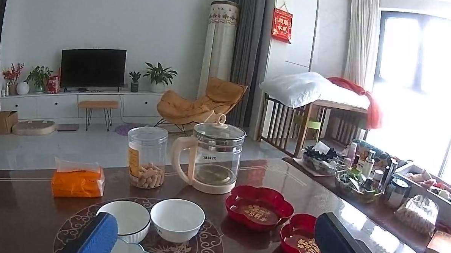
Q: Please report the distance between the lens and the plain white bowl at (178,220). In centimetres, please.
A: 49.9 centimetres.
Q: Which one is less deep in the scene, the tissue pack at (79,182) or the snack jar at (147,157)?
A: The tissue pack.
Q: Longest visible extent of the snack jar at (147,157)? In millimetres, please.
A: 182 millimetres.
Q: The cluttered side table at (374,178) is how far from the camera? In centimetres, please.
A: 95.0 centimetres.
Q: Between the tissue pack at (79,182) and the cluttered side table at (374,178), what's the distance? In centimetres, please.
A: 122.0 centimetres.
